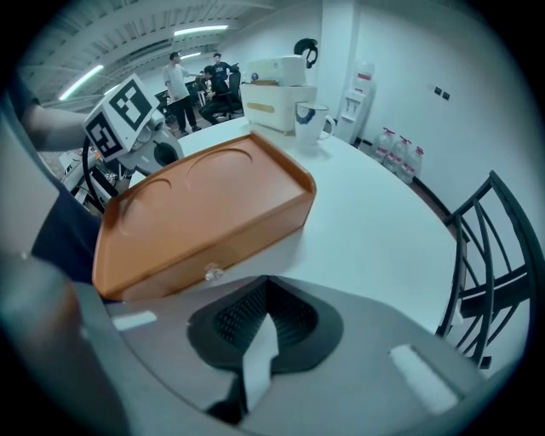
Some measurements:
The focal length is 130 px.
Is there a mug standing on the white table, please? Yes, there is.
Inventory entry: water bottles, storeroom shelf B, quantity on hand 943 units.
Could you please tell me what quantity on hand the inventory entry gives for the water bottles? 943 units
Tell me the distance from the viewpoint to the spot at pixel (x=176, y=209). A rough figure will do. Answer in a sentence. The camera sees the spot at pixel (x=176, y=209) at a depth of 0.11 m.
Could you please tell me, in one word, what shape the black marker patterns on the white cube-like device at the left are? Square
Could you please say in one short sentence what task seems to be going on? A gripper seems to be reaching toward the small clear knob on the brown box, perhaps to open it.
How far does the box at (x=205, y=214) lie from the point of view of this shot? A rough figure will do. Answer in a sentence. The box at (x=205, y=214) lies at roughly 0.11 m from the camera.
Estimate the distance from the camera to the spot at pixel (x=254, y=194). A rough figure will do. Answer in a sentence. In camera coordinates, the spot at pixel (x=254, y=194) has a depth of 0.12 m.
